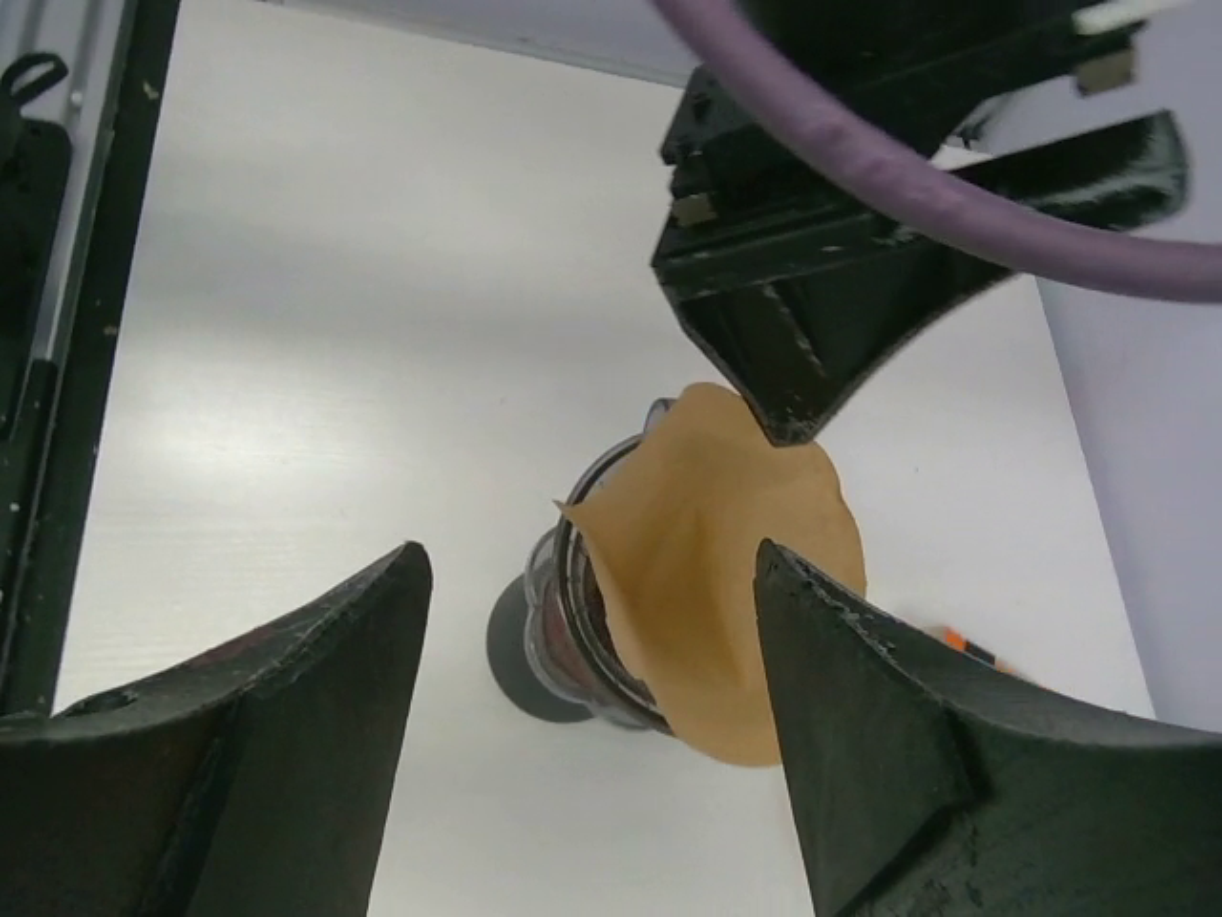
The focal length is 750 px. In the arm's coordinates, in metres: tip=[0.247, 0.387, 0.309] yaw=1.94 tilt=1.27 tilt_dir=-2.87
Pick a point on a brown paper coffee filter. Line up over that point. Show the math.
Brown paper coffee filter: pixel (684, 511)
Where the gripper would land: (425, 691)
Error right in the picture ~ 0.062 m
Error up in the picture ~ 0.046 m
Picture right, in the arm's axes = (cos(yaw), sin(yaw)) = (cos(1.94), sin(1.94)) = (-0.361, 0.933)
Picture up, in the arm's axes = (-sin(yaw), cos(yaw)) = (-0.933, -0.361)
Move = error right * picture right + error up * picture up = 0.062 * (-0.361, 0.933) + 0.046 * (-0.933, -0.361) = (-0.065, 0.041) m
Target = tip + move = (0.247, 0.387) + (-0.065, 0.041) = (0.182, 0.428) m
Distance to move = sqrt((-0.065)**2 + 0.041**2) = 0.077 m
Already lined up (within 0.02 m)? 0.077 >= 0.02, so no
